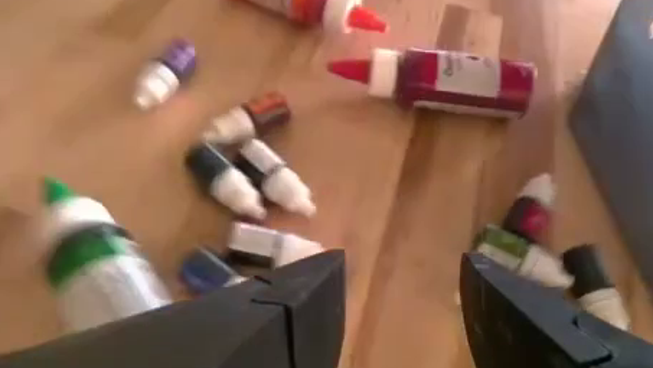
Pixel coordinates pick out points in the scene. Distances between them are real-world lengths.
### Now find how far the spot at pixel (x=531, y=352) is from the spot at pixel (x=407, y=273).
Somewhere around 154 millimeters.

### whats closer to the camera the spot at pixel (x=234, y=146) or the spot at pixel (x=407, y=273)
It looks like the spot at pixel (x=407, y=273) is nearer.

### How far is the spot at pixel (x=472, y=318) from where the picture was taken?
93 millimeters from the camera.

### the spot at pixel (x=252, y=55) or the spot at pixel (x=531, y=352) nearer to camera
That would be the spot at pixel (x=531, y=352).

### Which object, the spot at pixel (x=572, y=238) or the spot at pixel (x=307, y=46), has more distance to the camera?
The spot at pixel (x=307, y=46), it's more distant.

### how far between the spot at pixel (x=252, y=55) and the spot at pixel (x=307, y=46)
That's roughly 36 millimeters.

